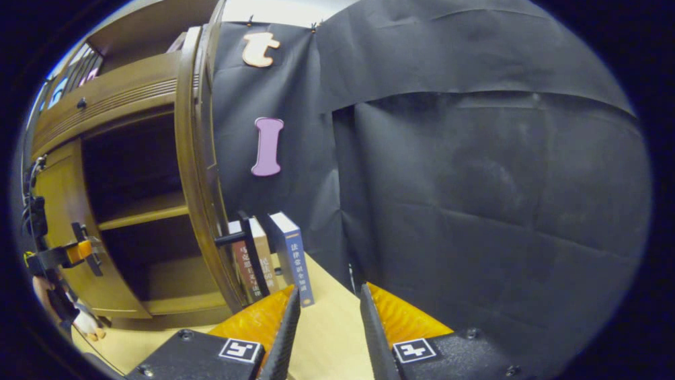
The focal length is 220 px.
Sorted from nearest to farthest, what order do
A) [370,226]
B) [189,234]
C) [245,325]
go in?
[245,325]
[189,234]
[370,226]

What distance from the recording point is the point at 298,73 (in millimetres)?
1066

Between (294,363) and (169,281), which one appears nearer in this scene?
(294,363)

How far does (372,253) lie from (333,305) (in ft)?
1.747

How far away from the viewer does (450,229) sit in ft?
1.991

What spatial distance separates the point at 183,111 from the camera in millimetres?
106

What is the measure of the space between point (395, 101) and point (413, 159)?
9.43 inches

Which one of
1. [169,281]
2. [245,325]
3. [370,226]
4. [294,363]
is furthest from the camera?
[370,226]

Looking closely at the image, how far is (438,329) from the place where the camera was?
0.241ft

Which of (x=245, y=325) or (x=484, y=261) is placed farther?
(x=484, y=261)

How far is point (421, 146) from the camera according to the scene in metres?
0.648

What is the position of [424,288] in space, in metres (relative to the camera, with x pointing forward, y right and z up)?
(0.708, 0.345, -0.426)

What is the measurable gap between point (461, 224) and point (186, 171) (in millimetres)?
677

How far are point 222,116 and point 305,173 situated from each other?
0.577 metres

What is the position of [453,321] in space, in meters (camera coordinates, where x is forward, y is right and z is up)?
(0.595, 0.460, -0.562)

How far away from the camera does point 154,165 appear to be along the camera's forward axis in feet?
1.625

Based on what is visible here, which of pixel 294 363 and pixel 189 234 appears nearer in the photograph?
pixel 294 363

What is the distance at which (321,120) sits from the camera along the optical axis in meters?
1.188

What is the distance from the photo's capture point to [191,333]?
55mm

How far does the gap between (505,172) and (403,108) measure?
1.323 ft

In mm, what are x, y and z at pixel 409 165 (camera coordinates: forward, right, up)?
(700, 243, 95)

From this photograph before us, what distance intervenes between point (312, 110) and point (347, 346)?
1225mm

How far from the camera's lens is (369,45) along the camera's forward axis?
0.695 m
